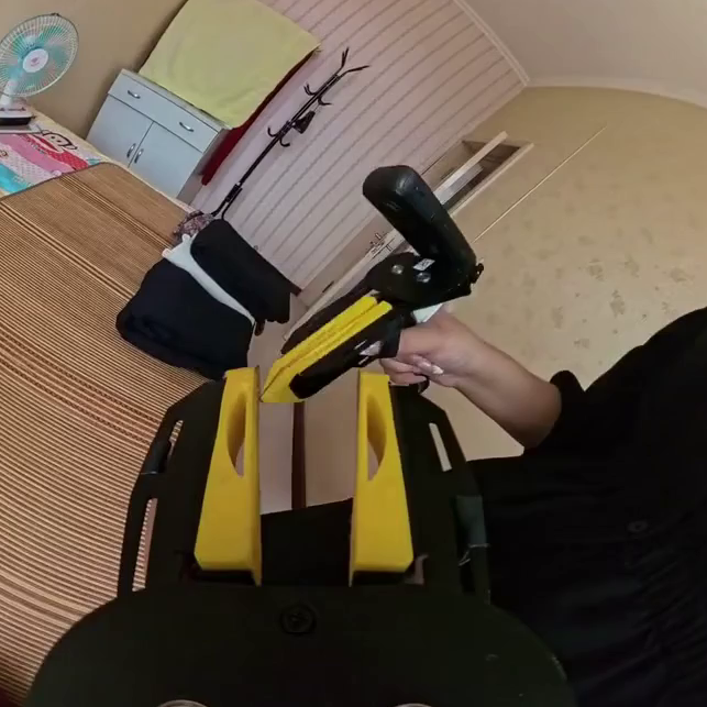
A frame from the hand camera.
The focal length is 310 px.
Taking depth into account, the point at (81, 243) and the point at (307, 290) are 2.9 m apart.
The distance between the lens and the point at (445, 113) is 2.4 m.
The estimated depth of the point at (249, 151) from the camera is 2.4 m.
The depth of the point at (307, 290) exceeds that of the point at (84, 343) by 3.0 m.
